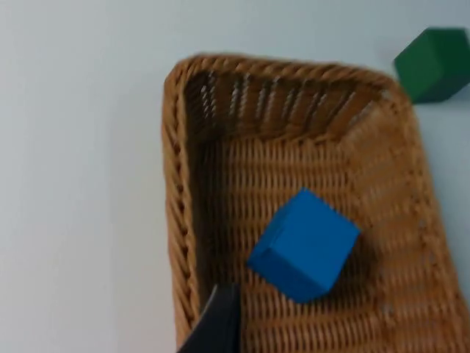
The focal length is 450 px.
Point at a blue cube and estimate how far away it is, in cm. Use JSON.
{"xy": [305, 245], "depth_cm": 29.9}
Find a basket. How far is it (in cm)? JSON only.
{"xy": [184, 221], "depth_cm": 28.1}
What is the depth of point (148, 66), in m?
0.38
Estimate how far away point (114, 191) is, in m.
0.34
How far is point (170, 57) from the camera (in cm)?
38.9
